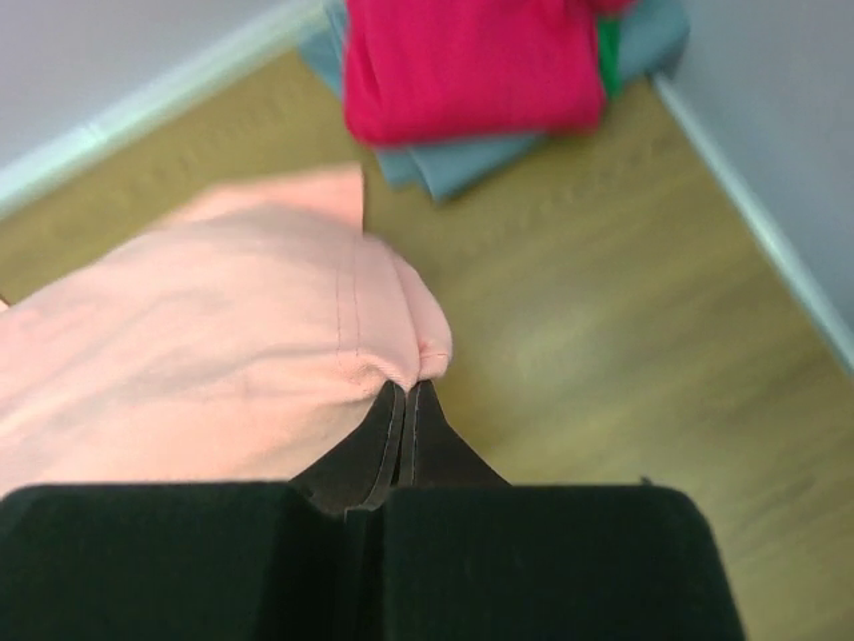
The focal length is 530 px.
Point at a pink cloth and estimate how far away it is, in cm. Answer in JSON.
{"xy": [473, 67], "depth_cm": 40.2}
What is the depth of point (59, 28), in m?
0.469
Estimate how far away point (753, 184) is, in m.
0.464
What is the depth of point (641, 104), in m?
0.460
